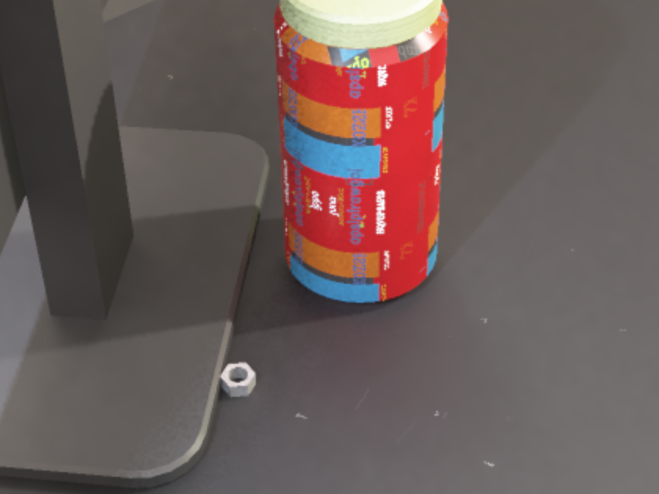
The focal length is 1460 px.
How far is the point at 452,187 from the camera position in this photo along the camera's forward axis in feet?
2.329

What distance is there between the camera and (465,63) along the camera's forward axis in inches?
30.95

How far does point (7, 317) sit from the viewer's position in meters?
0.634

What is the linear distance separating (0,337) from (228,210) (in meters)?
0.124

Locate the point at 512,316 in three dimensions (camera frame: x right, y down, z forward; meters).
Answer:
(0.081, 0.030, 0.645)

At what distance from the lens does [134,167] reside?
2.328 feet

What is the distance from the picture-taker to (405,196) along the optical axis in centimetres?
60.9

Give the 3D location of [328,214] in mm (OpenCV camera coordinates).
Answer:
(0, -14, 612)

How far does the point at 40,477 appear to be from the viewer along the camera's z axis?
22.74 inches

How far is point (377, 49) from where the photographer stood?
1.833ft

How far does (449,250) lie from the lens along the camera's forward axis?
677 millimetres

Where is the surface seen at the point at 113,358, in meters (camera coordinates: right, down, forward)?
(-0.091, 0.047, 0.615)

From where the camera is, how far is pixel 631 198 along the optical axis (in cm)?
70.2
